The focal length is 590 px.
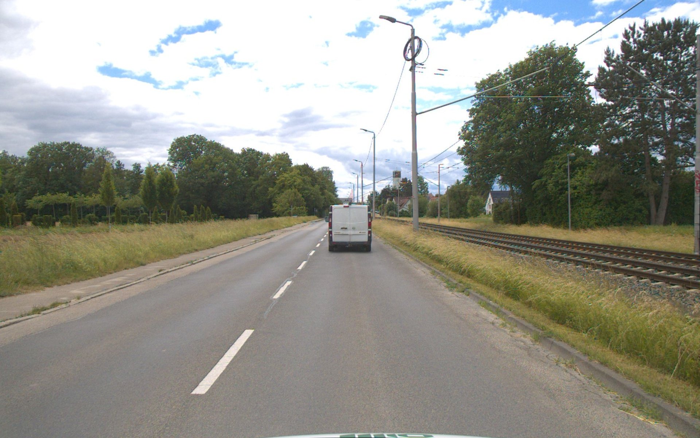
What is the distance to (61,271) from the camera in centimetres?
1416

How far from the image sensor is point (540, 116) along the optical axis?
60278 mm

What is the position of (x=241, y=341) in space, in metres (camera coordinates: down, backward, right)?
(1.46, -7.14, -1.39)

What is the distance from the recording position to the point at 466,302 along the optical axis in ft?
34.5

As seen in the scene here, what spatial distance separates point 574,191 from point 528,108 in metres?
12.5

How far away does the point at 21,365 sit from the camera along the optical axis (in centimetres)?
634

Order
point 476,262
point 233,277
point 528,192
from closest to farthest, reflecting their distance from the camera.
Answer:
point 476,262 → point 233,277 → point 528,192

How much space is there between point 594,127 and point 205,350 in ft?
190

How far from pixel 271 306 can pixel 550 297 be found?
4498mm

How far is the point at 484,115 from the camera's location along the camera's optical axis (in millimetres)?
62532

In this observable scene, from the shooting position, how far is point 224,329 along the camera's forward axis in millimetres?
7888

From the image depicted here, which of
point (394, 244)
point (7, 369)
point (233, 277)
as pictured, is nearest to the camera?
point (7, 369)

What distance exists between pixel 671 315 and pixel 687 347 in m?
0.33

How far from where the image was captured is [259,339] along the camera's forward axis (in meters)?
7.30

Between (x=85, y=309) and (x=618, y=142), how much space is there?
151 ft

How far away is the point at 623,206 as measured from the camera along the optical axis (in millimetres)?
46882

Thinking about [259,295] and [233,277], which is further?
[233,277]

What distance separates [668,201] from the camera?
47.3 m

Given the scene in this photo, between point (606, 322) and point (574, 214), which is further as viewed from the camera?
point (574, 214)

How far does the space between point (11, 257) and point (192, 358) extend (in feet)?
33.8

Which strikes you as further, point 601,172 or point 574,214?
point 574,214

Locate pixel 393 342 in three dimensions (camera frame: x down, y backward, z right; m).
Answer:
(1.47, -7.15, 0.46)

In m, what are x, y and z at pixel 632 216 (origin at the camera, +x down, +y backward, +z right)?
(0.08, -47.25, 22.17)
